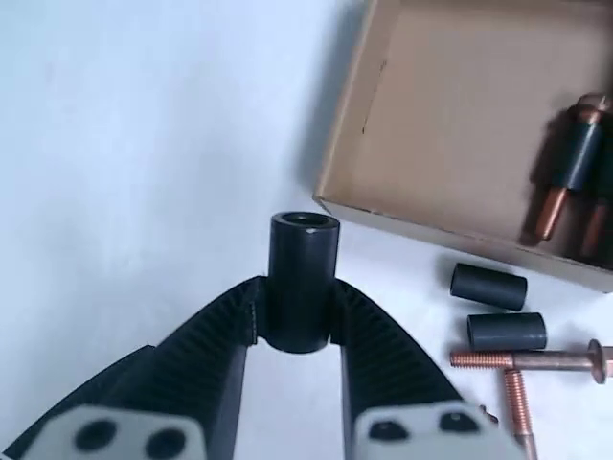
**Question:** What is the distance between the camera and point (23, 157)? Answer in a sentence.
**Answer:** Along the camera's viewing axis, point (23, 157) is 31.8 centimeters out.

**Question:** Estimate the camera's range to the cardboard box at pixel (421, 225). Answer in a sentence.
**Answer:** The range from the camera to the cardboard box at pixel (421, 225) is 19.4 centimeters.

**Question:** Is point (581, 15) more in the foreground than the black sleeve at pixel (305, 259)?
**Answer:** no

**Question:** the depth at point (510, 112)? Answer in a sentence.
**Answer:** The z-distance from the camera to point (510, 112) is 23.5 centimeters.

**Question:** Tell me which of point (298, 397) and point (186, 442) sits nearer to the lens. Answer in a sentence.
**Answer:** When point (298, 397) and point (186, 442) are compared by distance to the camera, the closer is point (186, 442).

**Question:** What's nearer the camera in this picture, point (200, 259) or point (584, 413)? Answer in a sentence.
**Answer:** Of the two, point (200, 259) and point (584, 413), the one nearest the camera is point (584, 413).

